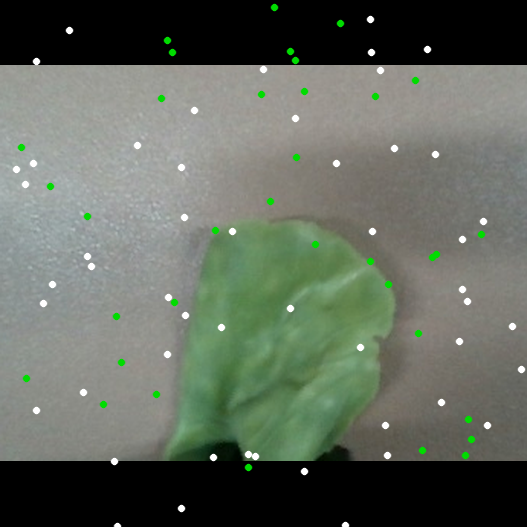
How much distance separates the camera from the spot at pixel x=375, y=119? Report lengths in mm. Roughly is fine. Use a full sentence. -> The spot at pixel x=375, y=119 has a depth from the camera of 145 mm.
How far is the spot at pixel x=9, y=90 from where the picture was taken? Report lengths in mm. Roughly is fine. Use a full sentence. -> In this image, the depth of the spot at pixel x=9, y=90 is roughly 152 mm.
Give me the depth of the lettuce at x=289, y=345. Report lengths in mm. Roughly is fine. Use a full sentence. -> The lettuce at x=289, y=345 has a depth from the camera of 134 mm.
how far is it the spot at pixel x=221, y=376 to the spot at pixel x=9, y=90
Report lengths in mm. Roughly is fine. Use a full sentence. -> The distance separating the spot at pixel x=221, y=376 and the spot at pixel x=9, y=90 is roughly 88 mm.
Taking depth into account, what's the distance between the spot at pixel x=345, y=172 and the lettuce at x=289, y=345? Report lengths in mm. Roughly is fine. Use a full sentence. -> Taking depth into account, the spot at pixel x=345, y=172 and the lettuce at x=289, y=345 are 45 mm apart.
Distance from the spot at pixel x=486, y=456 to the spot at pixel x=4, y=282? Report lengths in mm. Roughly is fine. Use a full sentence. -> The direct distance between the spot at pixel x=4, y=282 and the spot at pixel x=486, y=456 works out to 132 mm.
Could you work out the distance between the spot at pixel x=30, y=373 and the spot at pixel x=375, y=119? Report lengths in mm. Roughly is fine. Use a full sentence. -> The direct distance between the spot at pixel x=30, y=373 and the spot at pixel x=375, y=119 works out to 109 mm.
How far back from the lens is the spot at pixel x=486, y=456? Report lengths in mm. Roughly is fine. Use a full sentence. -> Measured from the camera, the spot at pixel x=486, y=456 is 149 mm away.
